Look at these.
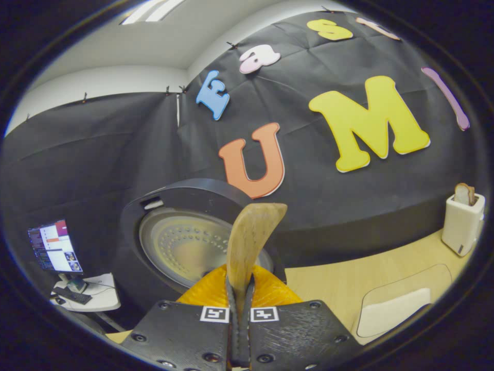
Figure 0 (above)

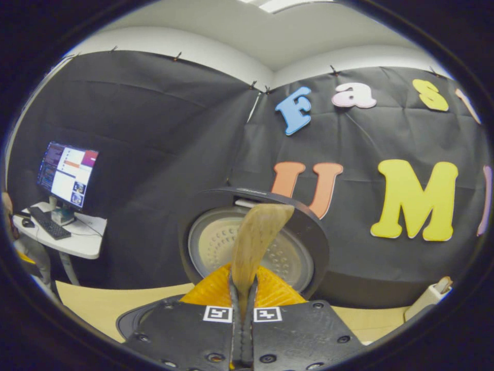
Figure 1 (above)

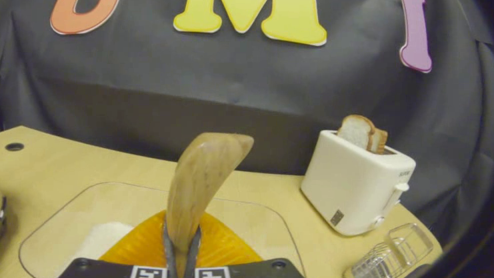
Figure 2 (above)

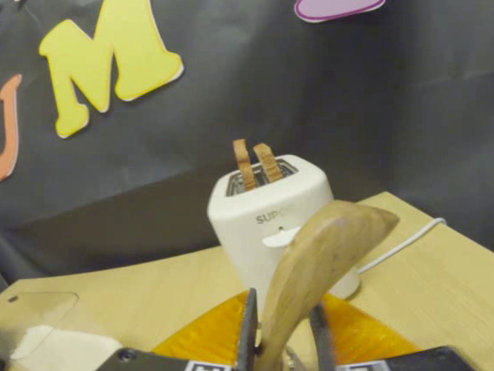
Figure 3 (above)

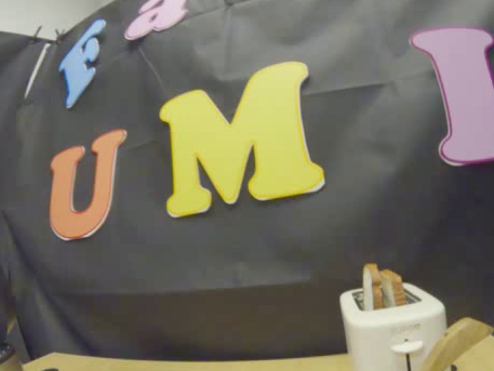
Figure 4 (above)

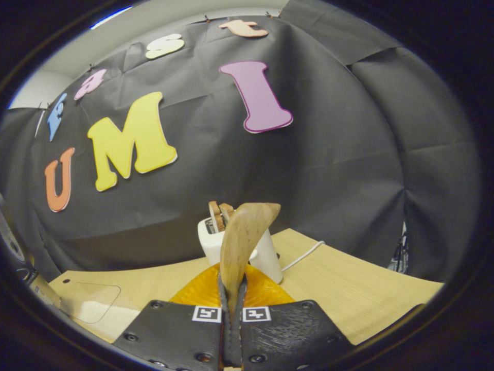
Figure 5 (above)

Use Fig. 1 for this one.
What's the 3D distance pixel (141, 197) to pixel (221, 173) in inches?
20.4 inches
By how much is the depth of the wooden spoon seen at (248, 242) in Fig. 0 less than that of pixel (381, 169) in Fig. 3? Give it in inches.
16.0 inches
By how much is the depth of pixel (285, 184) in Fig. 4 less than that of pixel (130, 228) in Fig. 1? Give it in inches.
5.6 inches
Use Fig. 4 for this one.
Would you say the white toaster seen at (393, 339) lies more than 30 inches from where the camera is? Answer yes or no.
no
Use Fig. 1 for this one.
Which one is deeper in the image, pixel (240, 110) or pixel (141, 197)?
pixel (240, 110)
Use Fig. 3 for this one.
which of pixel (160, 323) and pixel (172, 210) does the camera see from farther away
pixel (172, 210)
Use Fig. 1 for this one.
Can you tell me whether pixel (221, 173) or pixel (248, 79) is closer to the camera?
pixel (221, 173)
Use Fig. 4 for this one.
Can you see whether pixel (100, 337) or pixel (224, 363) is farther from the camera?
pixel (100, 337)
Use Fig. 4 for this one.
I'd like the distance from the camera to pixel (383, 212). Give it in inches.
24.0 inches
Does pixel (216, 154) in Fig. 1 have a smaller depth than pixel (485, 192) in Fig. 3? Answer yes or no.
no
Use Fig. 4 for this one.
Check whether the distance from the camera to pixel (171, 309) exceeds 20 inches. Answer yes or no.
yes
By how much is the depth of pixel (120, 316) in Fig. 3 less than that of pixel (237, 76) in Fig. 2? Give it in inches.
4.3 inches
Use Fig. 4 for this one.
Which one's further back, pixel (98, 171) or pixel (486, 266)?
pixel (98, 171)
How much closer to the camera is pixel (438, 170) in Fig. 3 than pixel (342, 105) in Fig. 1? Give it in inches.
8.7 inches
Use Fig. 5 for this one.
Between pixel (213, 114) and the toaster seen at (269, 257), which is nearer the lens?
the toaster seen at (269, 257)
